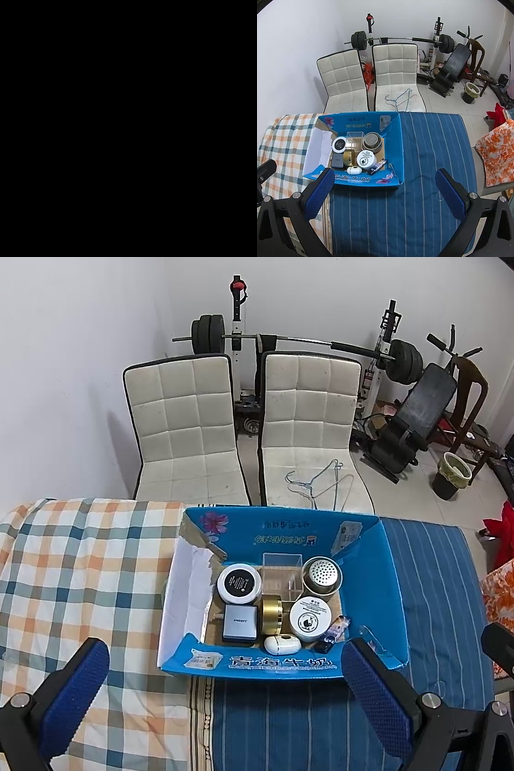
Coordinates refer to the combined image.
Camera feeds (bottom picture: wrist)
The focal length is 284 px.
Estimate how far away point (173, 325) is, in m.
1.539
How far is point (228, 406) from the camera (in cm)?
99.0
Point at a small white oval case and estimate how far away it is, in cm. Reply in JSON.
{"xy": [282, 644], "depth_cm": 41.4}
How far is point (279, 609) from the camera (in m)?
0.420
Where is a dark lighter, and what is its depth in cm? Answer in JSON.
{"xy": [333, 634], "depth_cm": 42.4}
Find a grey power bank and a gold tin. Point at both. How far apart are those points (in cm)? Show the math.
Grey power bank: at (240, 622), depth ≈ 44.0 cm
Gold tin: at (271, 615), depth ≈ 41.7 cm
Gap in the image plane ≈ 4.8 cm
Depth gap = 44.0 - 41.7 = 2.3 cm
Total distance = √(gap in the image plane² + depth gap²) = √(4.8² + 2.3²) = 5.3 cm
